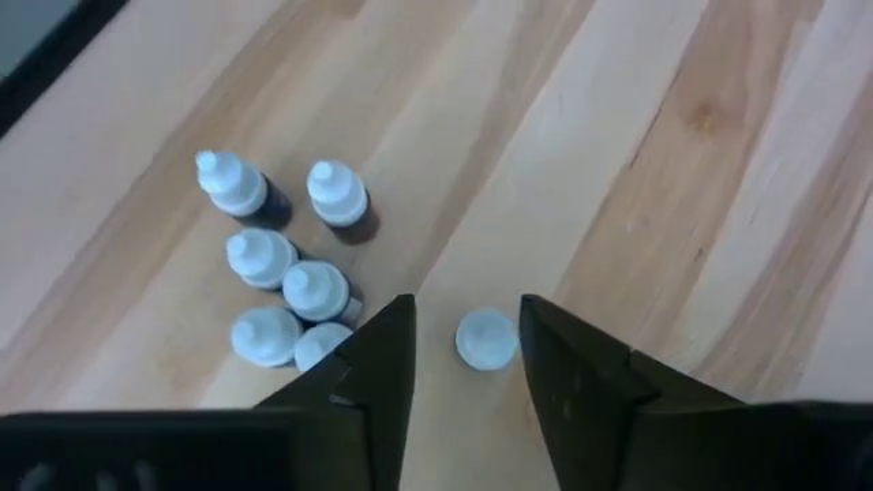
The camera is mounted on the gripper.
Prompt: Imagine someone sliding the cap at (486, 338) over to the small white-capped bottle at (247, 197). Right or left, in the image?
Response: Left.

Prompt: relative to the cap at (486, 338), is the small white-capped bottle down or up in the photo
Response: Up.

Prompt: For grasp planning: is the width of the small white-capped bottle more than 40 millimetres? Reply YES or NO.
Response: NO.

